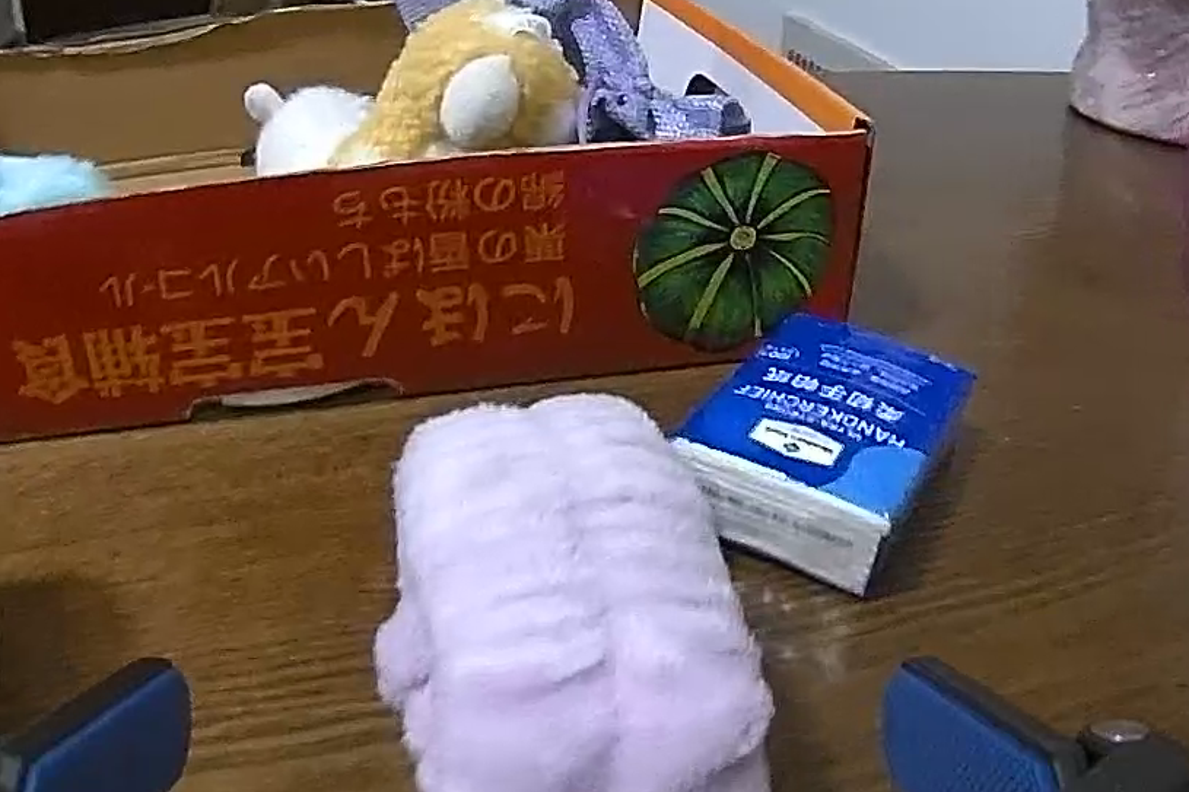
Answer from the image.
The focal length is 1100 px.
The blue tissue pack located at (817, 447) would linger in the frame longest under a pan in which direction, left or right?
Right
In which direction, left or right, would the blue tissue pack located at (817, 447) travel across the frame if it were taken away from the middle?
Right
